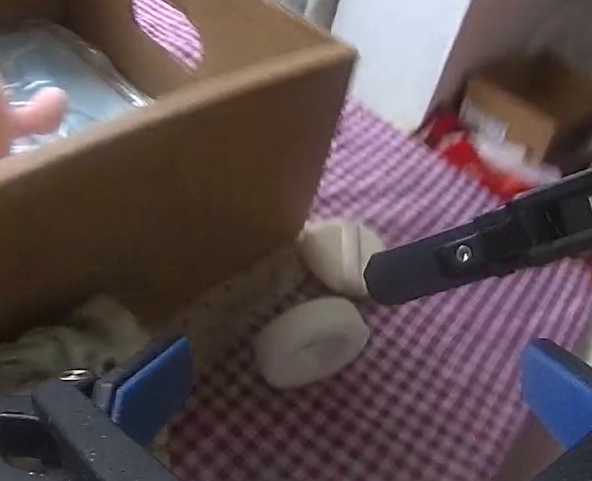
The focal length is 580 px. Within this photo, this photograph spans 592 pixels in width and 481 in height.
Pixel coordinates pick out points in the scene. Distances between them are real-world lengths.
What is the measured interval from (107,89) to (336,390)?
0.232 metres

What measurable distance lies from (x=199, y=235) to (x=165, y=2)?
0.612 ft

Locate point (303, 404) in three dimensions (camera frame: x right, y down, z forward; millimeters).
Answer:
(2, 72, 251)

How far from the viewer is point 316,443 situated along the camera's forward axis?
23.9cm

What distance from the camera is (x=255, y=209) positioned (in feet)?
0.810

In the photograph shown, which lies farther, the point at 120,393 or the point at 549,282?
the point at 549,282

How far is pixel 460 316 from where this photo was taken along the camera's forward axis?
30.7 cm

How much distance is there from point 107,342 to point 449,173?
28.5 centimetres

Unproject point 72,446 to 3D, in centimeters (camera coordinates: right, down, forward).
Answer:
(-3.3, 3.0, 7.8)

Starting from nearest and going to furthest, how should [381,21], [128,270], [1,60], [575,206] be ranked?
[575,206] → [128,270] → [1,60] → [381,21]

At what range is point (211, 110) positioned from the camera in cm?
18.9

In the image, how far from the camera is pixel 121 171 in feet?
0.573

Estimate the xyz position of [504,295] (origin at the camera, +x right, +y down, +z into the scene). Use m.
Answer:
(0.120, 0.033, 0.324)

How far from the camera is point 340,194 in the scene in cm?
35.6

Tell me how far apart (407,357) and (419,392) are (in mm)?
20

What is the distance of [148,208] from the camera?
0.195 m

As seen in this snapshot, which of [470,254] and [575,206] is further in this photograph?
[470,254]

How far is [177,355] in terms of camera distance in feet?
0.416

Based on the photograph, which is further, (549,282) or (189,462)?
(549,282)

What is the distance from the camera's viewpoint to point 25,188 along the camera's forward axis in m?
0.148

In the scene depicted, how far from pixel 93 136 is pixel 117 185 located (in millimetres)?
21

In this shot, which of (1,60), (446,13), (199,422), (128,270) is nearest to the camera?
(128,270)

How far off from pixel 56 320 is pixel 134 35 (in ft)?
0.804
